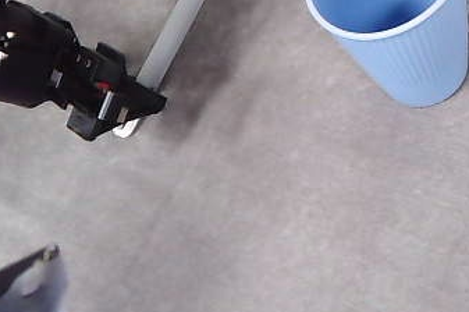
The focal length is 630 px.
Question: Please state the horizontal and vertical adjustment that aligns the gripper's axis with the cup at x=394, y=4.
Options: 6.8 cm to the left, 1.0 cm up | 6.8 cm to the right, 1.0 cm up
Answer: 6.8 cm to the right, 1.0 cm up

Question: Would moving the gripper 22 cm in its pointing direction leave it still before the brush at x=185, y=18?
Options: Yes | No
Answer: Yes

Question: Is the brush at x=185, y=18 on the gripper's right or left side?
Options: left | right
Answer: left

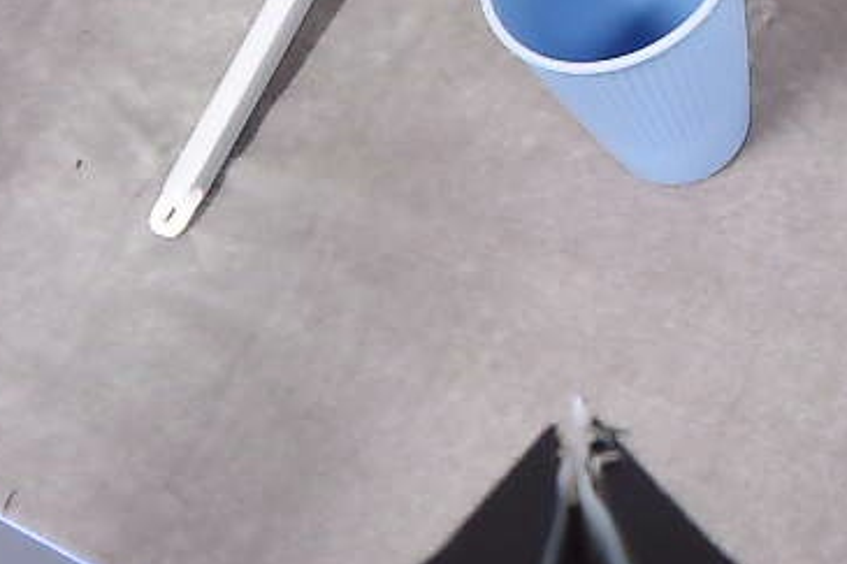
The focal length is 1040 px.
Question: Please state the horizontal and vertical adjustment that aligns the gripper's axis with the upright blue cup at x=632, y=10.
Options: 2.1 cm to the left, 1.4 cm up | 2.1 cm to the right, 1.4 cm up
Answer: 2.1 cm to the right, 1.4 cm up

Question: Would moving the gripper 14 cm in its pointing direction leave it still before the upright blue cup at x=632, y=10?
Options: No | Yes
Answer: Yes

